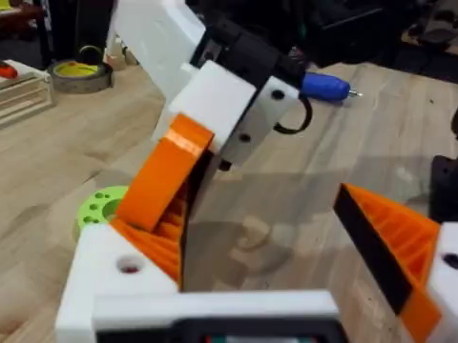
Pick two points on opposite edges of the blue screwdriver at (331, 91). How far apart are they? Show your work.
True size ≈ 4.6 cm
Opposite edges: (330, 101), (334, 76)
Apparent size = sqrt((334 - 330)^2 + (101 - 76)^2) = 25 px
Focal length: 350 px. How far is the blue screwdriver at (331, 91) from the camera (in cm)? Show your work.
Depth = focal length * true size / apparent size = 350 * 4.6 / 25 = 64.4 cm
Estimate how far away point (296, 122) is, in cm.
59.5
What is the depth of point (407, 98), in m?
0.703
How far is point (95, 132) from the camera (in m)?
0.531
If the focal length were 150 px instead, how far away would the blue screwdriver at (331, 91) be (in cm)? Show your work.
Depth = focal length * true size / apparent size = 150 * 4.6 / 25 = 27.6 cm
